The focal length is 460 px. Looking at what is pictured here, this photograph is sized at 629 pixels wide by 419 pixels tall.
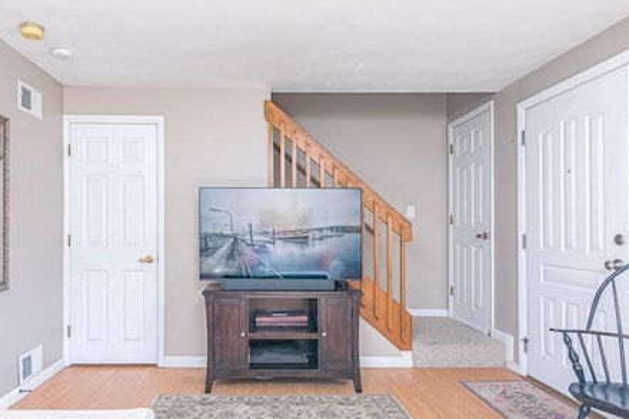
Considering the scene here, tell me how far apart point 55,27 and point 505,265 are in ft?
11.7

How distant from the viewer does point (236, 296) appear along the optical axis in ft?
10.4

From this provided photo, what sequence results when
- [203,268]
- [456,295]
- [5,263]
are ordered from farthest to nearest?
[456,295]
[203,268]
[5,263]

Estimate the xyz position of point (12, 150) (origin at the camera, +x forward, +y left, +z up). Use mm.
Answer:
(2875, 1925, 371)

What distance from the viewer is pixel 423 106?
4928 millimetres

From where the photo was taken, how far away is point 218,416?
8.90ft

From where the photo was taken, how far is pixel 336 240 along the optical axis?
338 cm

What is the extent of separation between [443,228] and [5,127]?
12.9ft

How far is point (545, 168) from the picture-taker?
3.27 metres

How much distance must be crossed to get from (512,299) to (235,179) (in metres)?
2.38

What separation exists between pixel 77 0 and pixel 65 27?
0.39m

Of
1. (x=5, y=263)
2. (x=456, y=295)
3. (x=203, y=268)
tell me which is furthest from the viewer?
(x=456, y=295)

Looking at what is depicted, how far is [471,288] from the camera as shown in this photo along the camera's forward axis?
437 centimetres

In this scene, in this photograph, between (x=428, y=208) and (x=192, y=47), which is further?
(x=428, y=208)

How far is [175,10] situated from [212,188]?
1.34 meters

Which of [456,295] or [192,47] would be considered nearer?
[192,47]

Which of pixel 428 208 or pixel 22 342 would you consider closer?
pixel 22 342

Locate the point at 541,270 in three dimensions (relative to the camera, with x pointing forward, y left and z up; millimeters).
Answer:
(3328, -1596, -438)

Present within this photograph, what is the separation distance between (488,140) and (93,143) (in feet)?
10.9

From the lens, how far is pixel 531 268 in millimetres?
3437

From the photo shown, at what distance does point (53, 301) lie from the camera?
3.43 metres

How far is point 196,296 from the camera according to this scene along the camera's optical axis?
144 inches

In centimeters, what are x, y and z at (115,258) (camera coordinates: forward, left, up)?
(365, 161, -39)
